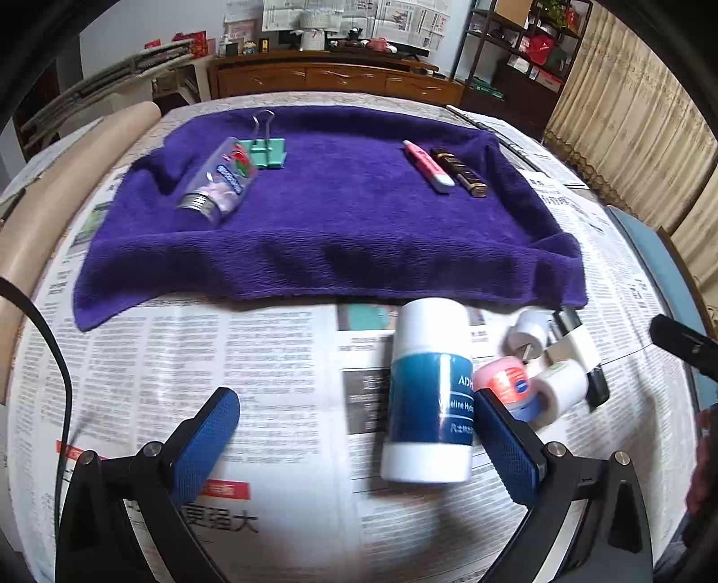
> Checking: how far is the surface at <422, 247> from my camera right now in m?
About 0.126 metres
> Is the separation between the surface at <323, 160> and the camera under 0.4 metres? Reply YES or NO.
YES
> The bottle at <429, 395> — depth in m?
About 0.092 metres
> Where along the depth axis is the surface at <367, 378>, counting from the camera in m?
About 0.125 metres
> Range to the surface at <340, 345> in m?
About 0.132 metres
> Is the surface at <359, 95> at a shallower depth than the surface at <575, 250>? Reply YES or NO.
NO
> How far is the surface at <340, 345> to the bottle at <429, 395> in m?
About 0.054 metres
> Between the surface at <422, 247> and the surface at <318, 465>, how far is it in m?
About 0.109 metres
